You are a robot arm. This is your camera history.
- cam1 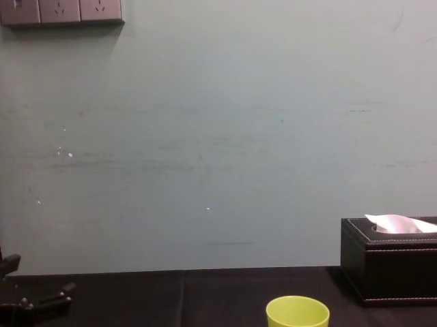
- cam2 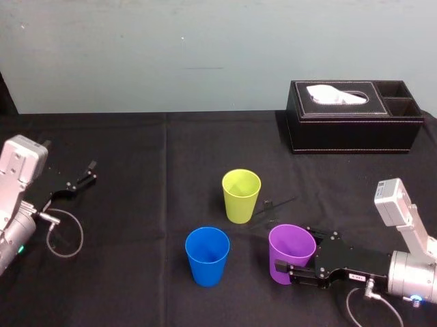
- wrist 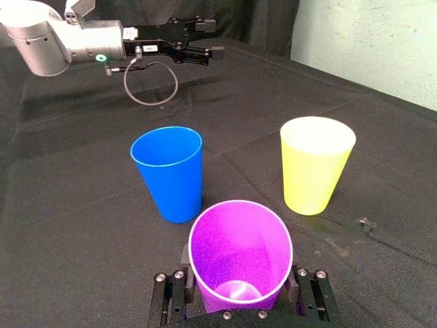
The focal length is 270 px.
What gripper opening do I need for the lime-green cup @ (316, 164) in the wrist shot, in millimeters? 54 mm
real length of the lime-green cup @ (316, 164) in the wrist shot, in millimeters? 95 mm
